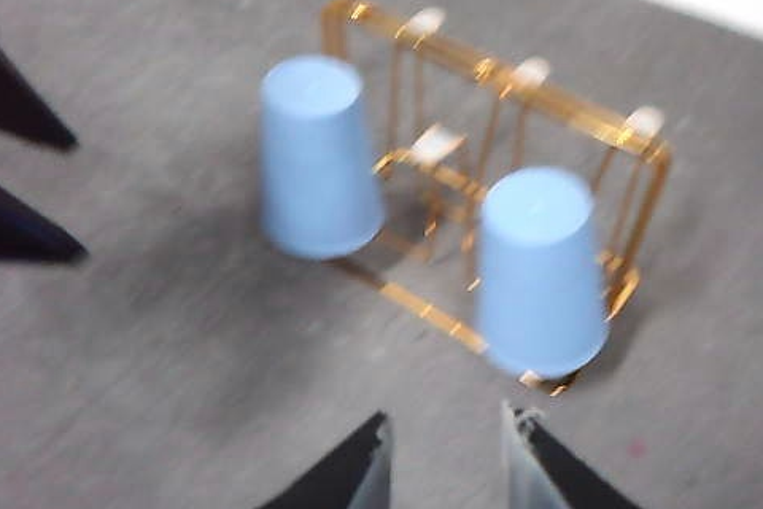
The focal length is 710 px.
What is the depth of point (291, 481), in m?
0.424
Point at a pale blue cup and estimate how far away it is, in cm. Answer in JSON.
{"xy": [323, 212], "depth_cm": 43.7}
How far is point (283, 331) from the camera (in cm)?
48.4
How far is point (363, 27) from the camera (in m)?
0.691
